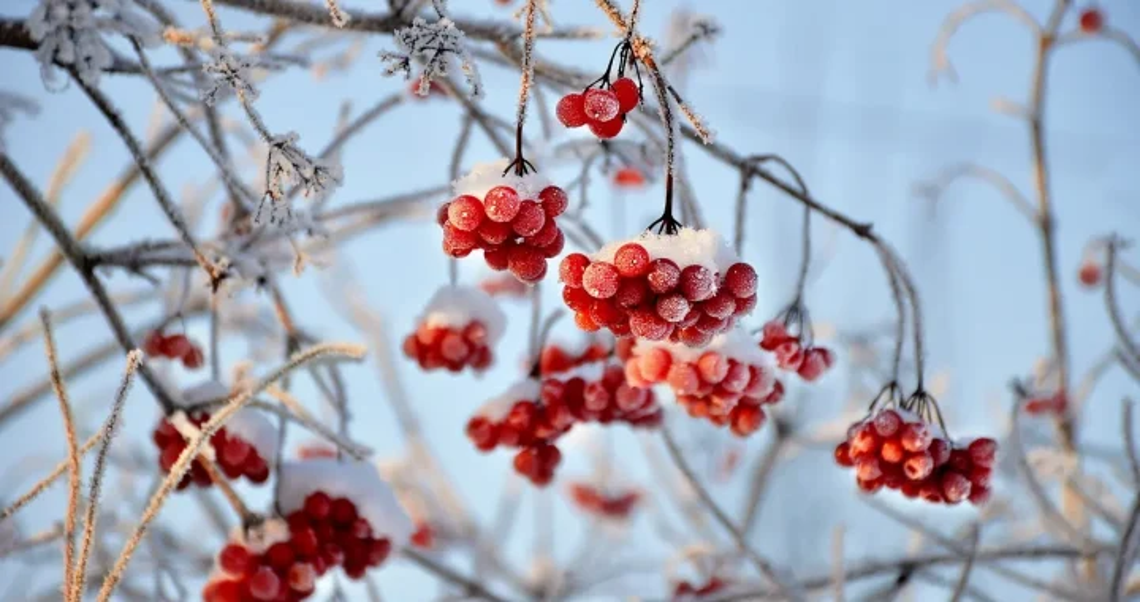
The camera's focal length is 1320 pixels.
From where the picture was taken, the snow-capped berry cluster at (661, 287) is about 33.5cm away.
